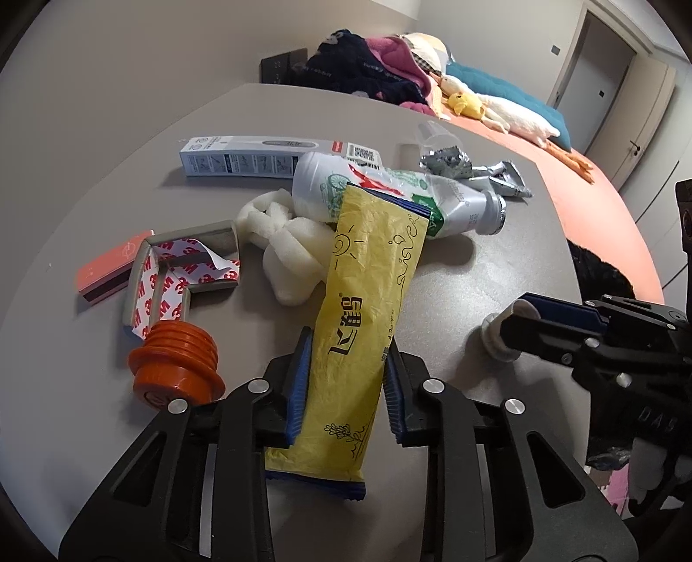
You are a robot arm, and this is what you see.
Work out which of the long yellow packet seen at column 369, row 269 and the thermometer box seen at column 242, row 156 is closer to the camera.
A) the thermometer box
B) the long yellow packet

B) the long yellow packet

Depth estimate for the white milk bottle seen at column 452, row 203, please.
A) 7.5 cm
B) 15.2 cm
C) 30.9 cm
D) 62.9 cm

B) 15.2 cm

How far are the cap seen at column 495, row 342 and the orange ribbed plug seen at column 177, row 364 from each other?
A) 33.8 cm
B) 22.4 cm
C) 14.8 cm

C) 14.8 cm

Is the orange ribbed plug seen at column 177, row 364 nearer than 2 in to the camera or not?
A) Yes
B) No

B) No

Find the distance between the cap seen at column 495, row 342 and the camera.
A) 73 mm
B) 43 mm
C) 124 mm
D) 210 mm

C) 124 mm

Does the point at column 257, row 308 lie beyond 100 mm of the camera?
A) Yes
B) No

A) Yes

